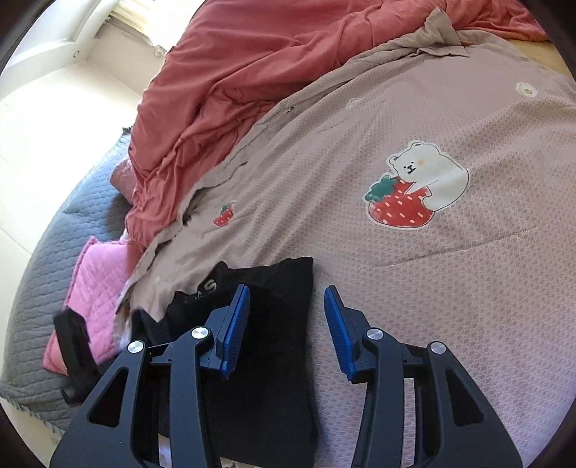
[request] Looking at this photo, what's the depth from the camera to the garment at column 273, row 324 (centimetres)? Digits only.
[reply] 17.7
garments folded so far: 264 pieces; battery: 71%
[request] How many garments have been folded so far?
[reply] So far, 264 pieces have been folded.
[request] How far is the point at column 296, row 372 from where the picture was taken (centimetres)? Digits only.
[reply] 14.6
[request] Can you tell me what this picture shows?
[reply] A gripper with blue-tipped fingers is over a black piece of fabric on a bed with a strawberry-and-bear patterned sheet, with a bunched-up reddish cover and a pink pillow nearby.
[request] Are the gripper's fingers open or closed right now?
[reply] They are open.
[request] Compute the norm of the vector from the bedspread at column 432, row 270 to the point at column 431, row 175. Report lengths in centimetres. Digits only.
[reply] 8.0
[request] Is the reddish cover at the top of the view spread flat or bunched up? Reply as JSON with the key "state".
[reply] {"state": "bunched up"}
